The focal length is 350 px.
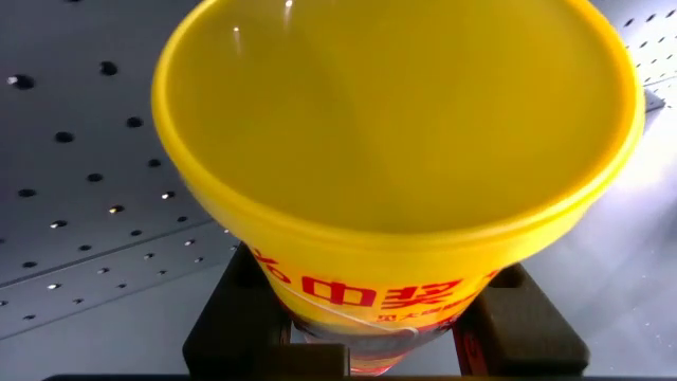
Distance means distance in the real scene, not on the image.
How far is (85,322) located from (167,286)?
0.165 feet

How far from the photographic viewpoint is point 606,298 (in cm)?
25.8

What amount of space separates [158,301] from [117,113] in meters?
0.132

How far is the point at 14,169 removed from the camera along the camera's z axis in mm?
156

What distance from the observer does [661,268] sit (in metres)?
0.280

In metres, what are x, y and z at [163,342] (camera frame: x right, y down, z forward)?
(-0.113, 0.090, 0.214)

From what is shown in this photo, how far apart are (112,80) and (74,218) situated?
8.6 centimetres

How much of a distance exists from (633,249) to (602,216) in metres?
0.035

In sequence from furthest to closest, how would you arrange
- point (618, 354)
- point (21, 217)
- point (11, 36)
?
point (618, 354)
point (21, 217)
point (11, 36)

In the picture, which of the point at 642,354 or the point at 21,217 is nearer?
the point at 21,217

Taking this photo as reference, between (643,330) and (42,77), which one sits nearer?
(42,77)

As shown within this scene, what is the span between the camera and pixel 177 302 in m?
0.231

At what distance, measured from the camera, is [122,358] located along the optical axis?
0.206 meters

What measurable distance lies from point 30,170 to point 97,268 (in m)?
0.075

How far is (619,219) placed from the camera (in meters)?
0.309

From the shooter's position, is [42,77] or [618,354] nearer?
[42,77]

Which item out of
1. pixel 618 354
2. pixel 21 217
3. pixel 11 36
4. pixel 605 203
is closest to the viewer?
pixel 11 36

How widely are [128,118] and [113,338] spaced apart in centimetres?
14.2

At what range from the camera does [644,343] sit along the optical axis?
238 millimetres

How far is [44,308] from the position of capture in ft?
0.685

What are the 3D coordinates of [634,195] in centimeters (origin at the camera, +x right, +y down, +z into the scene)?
(28.2, -0.5, 33.1)

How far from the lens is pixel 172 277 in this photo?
239mm

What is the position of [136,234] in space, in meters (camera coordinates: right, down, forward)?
(-0.126, 0.021, 0.209)
